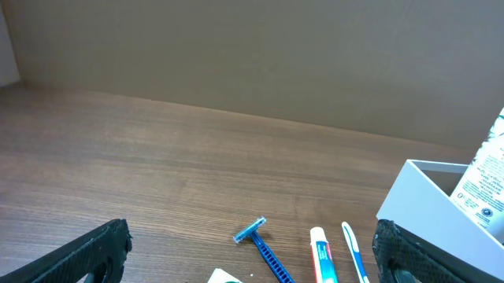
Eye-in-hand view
Input: Find: distance between gripper tips and the toothbrush at <350, 239>. Use mm. Number only.
Output: 265
